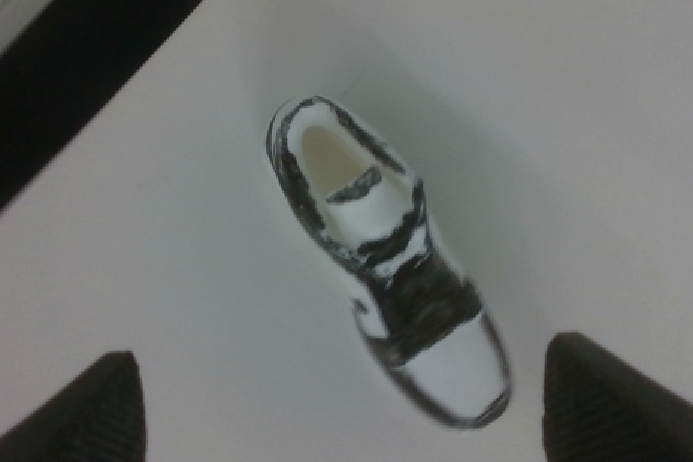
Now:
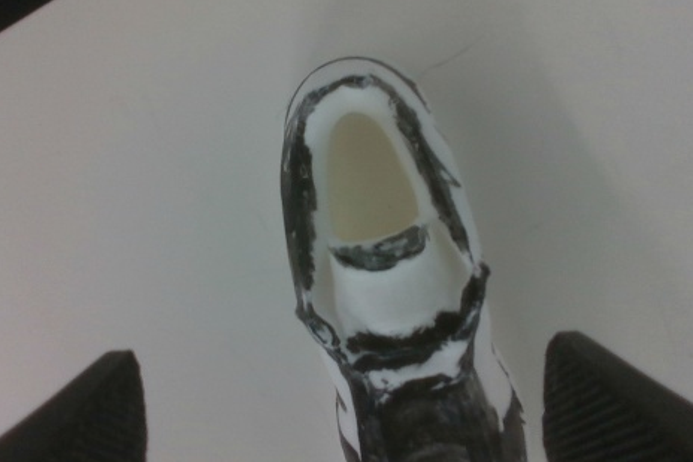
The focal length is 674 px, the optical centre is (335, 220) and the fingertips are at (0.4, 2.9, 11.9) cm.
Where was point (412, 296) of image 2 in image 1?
[384, 210]
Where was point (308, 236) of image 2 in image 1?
[311, 203]
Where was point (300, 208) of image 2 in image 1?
[300, 190]
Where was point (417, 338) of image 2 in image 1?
[395, 235]
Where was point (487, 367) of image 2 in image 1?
[442, 247]
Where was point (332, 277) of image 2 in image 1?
[333, 217]
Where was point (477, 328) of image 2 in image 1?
[426, 219]
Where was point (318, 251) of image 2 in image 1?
[320, 208]
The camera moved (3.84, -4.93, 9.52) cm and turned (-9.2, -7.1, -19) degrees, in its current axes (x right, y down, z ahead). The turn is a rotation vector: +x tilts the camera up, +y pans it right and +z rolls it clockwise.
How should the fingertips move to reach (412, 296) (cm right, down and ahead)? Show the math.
Same point in image 1: (384, 210)
Lens distortion: small
With the camera's turn undone = (384, 210) rotated by (9.2, 7.1, 19) degrees = (488, 133)
Shift in y = 133 - 296 = -163 px
Pixels from centre = 133 - 220 = -87 px
Depth = (focal length * move down - pixels from centre * move ahead) / shift = (674 * (-4.93) - (-87) * 9.52) / (-163) = (-3322.82 - (-828.24)) / (-163) = -2494.58 / (-163) = 15.3 cm
Right of the camera = (x - centre x) * depth / focal length = (412 - 335) * 15.3 / 674 = 1.7 cm
Down from the camera = (y - centre y) * depth / focal length = (296 - 220) * 15.3 / 674 = 1.7 cm
Offset = (right, down, depth) - fingertips = (1.7, 1.7, 15.3) - (0.4, 2.9, 11.9) = (1.3, -1.2, 3.4) cm
Between the fingers? no
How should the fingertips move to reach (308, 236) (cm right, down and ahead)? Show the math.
Same point in image 1: (311, 203)
Lens distortion: small
With the camera's turn undone = (311, 203) rotated by (9.2, 7.1, 19) degrees = (419, 102)
Shift in y = 102 - 236 = -134 px
Pixels from centre = 102 - 220 = -118 px
Depth = (focal length * move down - pixels from centre * move ahead) / shift = (674 * (-4.93) - (-118) * 9.52) / (-134) = (-3322.82 - (-1123.36)) / (-134) = -2199.46 / (-134) = 16.4 cm
Right of the camera = (x - centre x) * depth / focal length = (308 - 335) * 16.4 / 674 = -0.7 cm
Down from the camera = (y - centre y) * depth / focal length = (236 - 220) * 16.4 / 674 = 0.4 cm
Offset = (right, down, depth) - fingertips = (-0.7, 0.4, 16.4) - (0.4, 2.9, 11.9) = (-1.1, -2.5, 4.5) cm
Between the fingers? no
